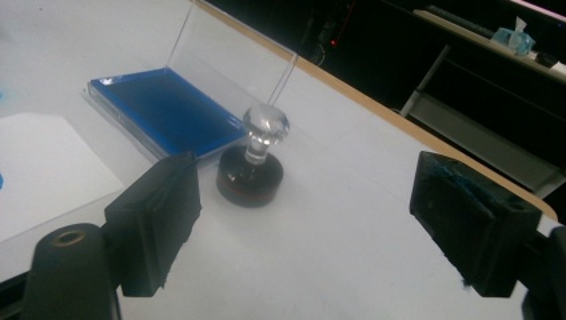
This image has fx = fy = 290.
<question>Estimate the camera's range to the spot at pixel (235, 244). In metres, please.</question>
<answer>0.202 metres</answer>
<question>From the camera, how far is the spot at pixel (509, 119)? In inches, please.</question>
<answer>54.6 inches</answer>
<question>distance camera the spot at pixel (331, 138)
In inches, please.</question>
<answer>13.7 inches</answer>
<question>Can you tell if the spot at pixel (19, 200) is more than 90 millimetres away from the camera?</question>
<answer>yes</answer>
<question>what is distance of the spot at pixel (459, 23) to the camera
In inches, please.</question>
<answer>47.5 inches</answer>
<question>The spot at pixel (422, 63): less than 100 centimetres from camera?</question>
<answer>no</answer>
